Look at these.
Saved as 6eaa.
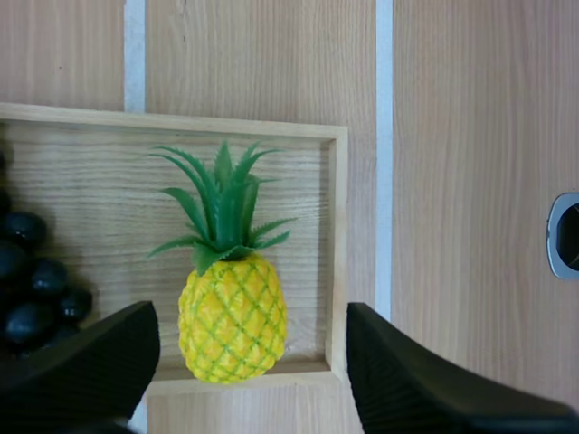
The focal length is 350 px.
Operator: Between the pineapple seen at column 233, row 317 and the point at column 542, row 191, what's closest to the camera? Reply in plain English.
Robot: Comparing how far the pineapple seen at column 233, row 317 and the point at column 542, row 191 are from the camera, the nearer is the pineapple seen at column 233, row 317.
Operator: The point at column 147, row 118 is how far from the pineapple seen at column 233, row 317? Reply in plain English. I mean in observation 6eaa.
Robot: The estimated distance from the point at column 147, row 118 to the pineapple seen at column 233, row 317 is 12.0 centimetres.
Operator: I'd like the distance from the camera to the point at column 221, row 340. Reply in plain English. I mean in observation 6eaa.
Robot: Looking through the camera, the point at column 221, row 340 is about 16.6 centimetres away.
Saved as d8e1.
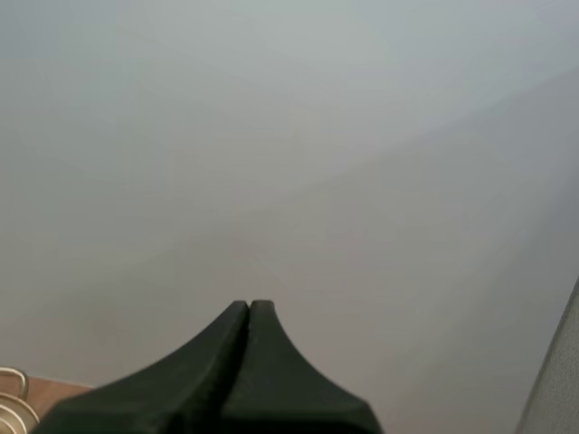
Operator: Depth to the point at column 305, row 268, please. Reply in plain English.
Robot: In this image, the depth of the point at column 305, row 268 is roughly 45.9 centimetres.
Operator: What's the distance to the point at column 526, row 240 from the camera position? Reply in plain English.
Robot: The point at column 526, row 240 appears at a camera distance of 45.4 centimetres.
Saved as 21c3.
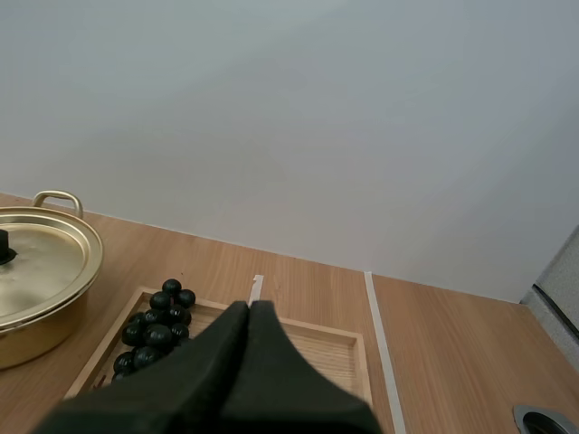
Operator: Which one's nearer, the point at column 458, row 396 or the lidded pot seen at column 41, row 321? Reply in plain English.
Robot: In the comparison between the point at column 458, row 396 and the lidded pot seen at column 41, row 321, the closer to the camera is the lidded pot seen at column 41, row 321.
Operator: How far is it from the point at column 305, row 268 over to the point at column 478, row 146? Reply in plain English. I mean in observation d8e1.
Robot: From the point at column 305, row 268 to the point at column 478, row 146 it is 26.3 centimetres.
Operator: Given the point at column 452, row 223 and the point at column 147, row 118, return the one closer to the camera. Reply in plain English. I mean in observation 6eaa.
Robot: Between the point at column 147, row 118 and the point at column 452, row 223, the nearer to the camera turns out to be the point at column 147, row 118.
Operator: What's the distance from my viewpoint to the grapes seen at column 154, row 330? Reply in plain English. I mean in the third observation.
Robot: Relative to the camera, the grapes seen at column 154, row 330 sit at a depth of 29.9 centimetres.
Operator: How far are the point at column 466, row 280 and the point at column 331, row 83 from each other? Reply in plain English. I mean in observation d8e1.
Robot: A straight line from the point at column 466, row 280 to the point at column 331, row 83 would be 31.0 centimetres long.
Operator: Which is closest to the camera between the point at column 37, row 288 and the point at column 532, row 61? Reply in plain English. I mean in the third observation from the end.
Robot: Between the point at column 532, row 61 and the point at column 37, row 288, the nearer to the camera turns out to be the point at column 37, row 288.
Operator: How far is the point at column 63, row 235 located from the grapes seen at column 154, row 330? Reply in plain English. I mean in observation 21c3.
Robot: Between the point at column 63, row 235 and the grapes seen at column 154, row 330, the distance is 16.0 centimetres.
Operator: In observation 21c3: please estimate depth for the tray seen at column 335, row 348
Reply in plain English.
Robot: Along the camera's viewing axis, the tray seen at column 335, row 348 is 39.7 centimetres out.
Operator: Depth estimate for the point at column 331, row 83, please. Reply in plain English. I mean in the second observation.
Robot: The distance from the camera to the point at column 331, row 83 is 41.0 centimetres.
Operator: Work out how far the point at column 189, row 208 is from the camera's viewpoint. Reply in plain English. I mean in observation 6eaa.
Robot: The distance between the camera and the point at column 189, row 208 comes out to 17.3 centimetres.
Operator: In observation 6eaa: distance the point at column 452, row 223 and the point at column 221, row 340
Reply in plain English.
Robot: As the crow flies, the point at column 452, row 223 to the point at column 221, row 340 is 18.5 centimetres.
